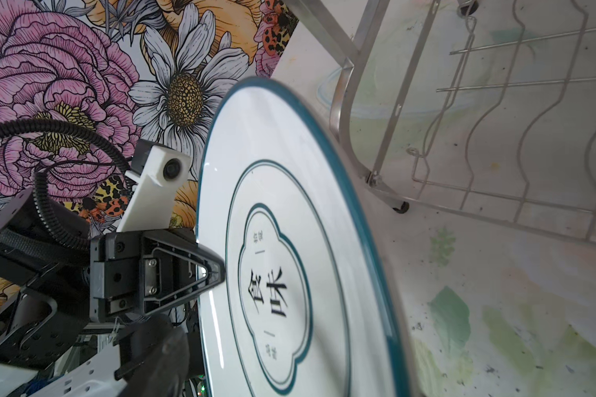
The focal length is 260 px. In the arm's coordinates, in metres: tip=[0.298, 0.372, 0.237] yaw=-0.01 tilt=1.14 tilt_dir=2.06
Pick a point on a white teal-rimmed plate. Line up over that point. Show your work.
White teal-rimmed plate: pixel (303, 328)
Where the gripper would land: (316, 336)
Error right in the image ≈ -0.010 m
Error up in the image ≈ 0.003 m
Image right, in the arm's axes = (cos(yaw), sin(yaw)) = (cos(-0.01), sin(-0.01)) = (1.000, -0.010)
Image up, in the arm's axes = (-sin(yaw), cos(yaw)) = (0.010, 1.000)
Move = error right × image right + error up × image up = -0.010 × (1.000, -0.010) + 0.003 × (0.010, 1.000) = (-0.010, 0.003) m
Target = tip + move = (0.298, 0.372) + (-0.010, 0.003) = (0.288, 0.375) m
Length of the move = √((-0.010)² + 0.003²) = 0.010 m
Lined up already (within 0.02 m)? 0.010 < 0.02, so yes
